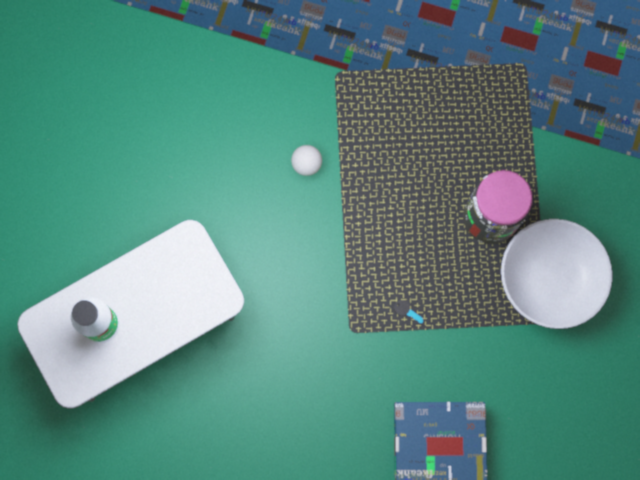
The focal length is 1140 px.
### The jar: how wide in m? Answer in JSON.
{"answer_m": 0.08}

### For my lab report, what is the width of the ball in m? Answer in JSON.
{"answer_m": 0.04}

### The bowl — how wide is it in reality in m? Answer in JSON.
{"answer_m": 0.15}

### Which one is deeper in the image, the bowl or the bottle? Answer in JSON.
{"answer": "bowl"}

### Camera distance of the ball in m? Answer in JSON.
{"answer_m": 1.58}

